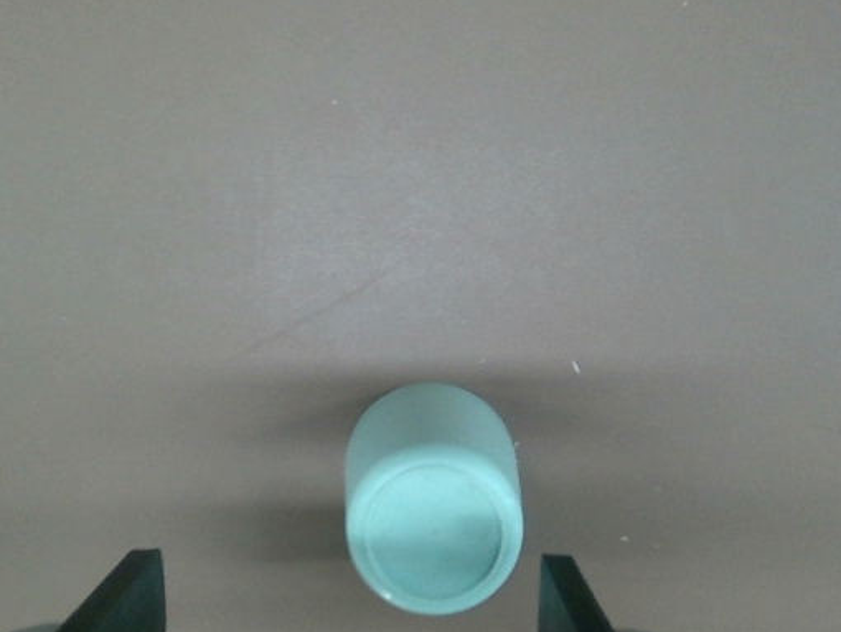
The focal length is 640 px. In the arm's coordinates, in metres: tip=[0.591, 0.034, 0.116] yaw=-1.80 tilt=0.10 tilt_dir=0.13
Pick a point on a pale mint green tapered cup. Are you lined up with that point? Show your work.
Pale mint green tapered cup: at (434, 520)
Where the gripper would land: (369, 524)
Error right in the image ≈ 0.021 m
Error up in the image ≈ 0.001 m
Image right, in the arm's axes = (cos(yaw), sin(yaw)) = (cos(-1.80), sin(-1.80)) = (-0.227, -0.974)
Image up, in the arm's axes = (-sin(yaw), cos(yaw)) = (0.974, -0.227)
Move = error right × image right + error up × image up = 0.021 × (-0.227, -0.974) + 0.001 × (0.974, -0.227) = (-0.004, -0.021) m
Goal = tip + move = (0.591, 0.034) + (-0.004, -0.021) = (0.587, 0.013) m
Length of the move = √((-0.004)² + (-0.021)²) = 0.021 m
Lined up (within 0.02 m)? 0.021 ≥ 0.02, so no
